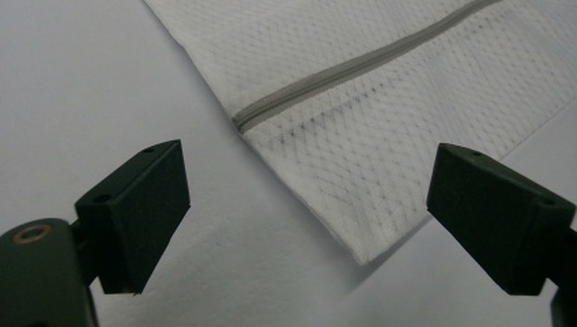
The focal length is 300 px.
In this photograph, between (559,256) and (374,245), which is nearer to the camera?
(559,256)

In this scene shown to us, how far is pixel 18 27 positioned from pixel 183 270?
0.190 m

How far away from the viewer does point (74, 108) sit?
0.516 feet

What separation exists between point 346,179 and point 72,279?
11.6cm

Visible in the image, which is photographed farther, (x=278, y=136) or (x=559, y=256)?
(x=278, y=136)

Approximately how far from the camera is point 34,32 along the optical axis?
183 mm

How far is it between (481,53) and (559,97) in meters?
0.052

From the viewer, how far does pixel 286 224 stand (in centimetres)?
13.5

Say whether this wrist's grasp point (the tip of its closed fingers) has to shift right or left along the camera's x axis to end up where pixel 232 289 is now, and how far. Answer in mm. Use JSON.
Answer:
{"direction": "left", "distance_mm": 33}

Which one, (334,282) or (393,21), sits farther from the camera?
(393,21)

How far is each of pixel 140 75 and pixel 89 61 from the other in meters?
0.034

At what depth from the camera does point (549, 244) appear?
0.067 metres

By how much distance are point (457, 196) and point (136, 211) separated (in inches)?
3.55

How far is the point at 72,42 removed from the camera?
181 mm

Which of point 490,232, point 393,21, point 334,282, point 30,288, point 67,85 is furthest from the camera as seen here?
point 393,21

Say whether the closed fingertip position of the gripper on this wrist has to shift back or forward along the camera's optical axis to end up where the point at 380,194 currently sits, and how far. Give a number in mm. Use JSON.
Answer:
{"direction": "forward", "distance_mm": 31}

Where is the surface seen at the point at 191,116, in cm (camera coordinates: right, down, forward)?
(-5.3, -2.6, 16.0)

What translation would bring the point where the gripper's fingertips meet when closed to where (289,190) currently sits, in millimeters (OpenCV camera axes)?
(-10, 11, 32)

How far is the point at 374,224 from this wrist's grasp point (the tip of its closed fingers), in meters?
0.046

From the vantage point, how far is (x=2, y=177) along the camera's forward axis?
136 millimetres

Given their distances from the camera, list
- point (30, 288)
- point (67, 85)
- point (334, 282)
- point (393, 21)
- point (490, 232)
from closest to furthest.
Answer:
1. point (30, 288)
2. point (490, 232)
3. point (334, 282)
4. point (67, 85)
5. point (393, 21)

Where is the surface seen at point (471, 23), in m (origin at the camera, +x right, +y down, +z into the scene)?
(0.129, -0.099, 0.207)

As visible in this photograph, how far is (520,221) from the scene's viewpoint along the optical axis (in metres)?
0.070

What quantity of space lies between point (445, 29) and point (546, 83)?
0.232 feet

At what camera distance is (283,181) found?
0.143 m

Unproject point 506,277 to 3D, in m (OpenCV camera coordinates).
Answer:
(0.055, 0.028, 0.073)

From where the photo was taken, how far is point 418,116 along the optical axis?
166 millimetres
